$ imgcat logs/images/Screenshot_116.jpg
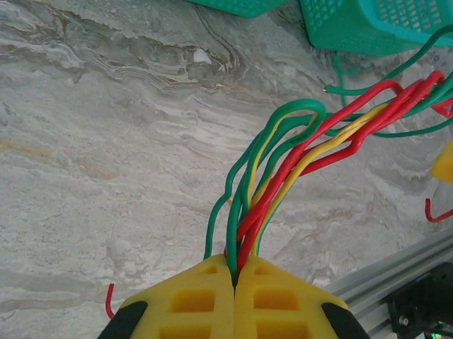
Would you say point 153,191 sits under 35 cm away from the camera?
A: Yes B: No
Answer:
A: Yes
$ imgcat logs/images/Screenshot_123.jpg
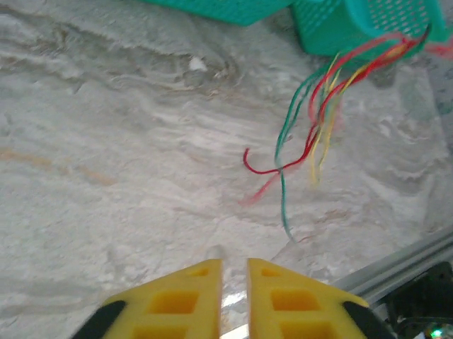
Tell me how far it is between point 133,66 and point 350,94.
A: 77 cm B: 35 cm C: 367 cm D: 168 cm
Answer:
B: 35 cm
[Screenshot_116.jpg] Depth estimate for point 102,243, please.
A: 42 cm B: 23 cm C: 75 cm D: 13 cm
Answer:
B: 23 cm
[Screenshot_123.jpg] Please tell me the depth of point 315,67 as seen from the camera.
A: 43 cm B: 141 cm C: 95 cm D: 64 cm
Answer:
A: 43 cm
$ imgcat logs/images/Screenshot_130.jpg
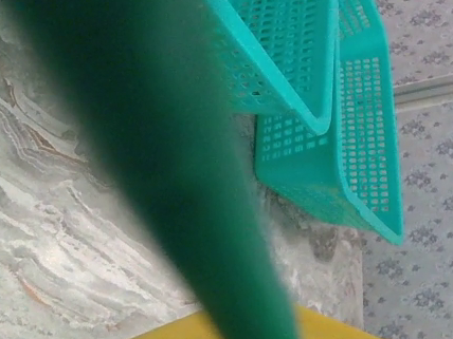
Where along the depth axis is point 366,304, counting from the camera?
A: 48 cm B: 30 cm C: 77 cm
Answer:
C: 77 cm
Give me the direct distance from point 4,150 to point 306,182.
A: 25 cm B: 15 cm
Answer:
A: 25 cm
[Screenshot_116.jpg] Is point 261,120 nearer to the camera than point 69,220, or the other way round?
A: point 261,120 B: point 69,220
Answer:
B: point 69,220
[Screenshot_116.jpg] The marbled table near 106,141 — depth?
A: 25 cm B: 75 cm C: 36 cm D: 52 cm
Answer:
A: 25 cm
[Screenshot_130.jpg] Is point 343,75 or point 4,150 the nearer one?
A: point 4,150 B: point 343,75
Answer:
A: point 4,150
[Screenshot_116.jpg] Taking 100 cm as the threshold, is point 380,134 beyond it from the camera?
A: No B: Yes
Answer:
A: No
